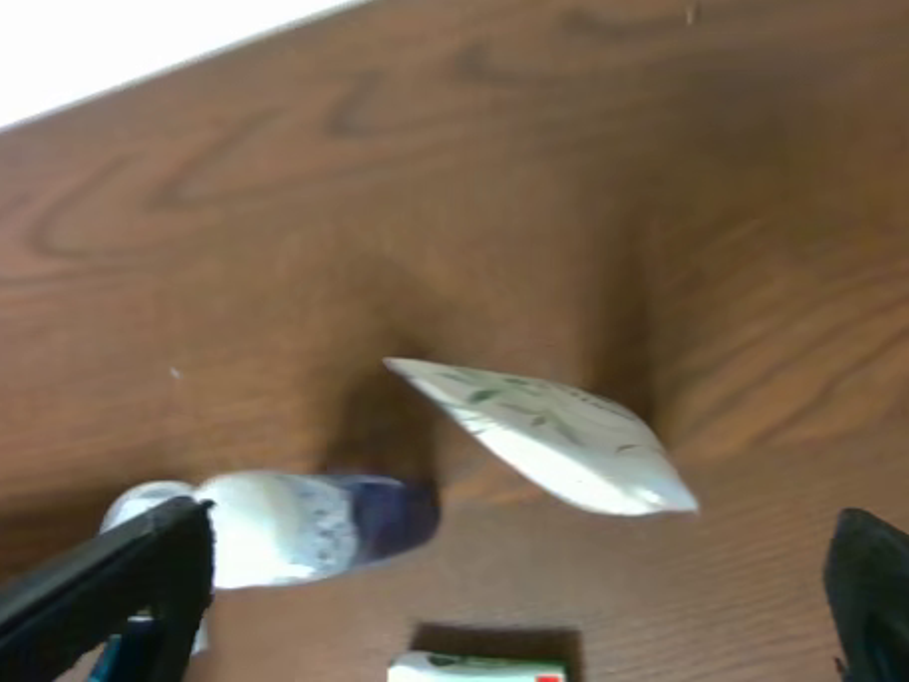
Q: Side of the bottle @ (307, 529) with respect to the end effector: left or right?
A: Left.
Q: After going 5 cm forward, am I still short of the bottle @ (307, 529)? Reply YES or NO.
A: YES.
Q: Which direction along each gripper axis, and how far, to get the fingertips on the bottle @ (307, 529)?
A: 8.2 cm to the left, 11.0 cm down, 12.6 cm forward.
